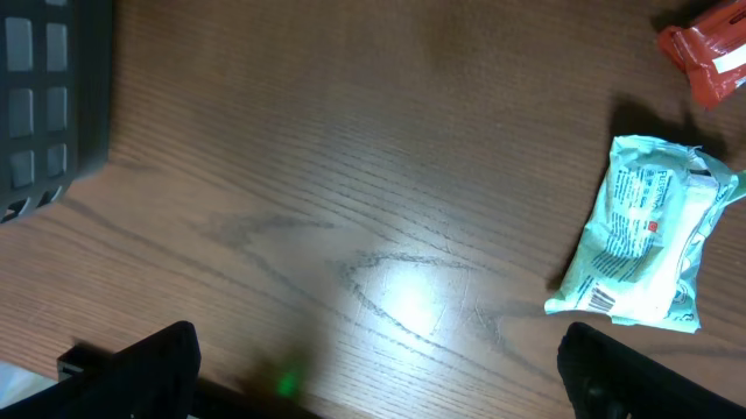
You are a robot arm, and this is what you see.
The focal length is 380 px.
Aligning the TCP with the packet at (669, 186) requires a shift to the right.
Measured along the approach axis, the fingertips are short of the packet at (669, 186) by 10.9 cm.
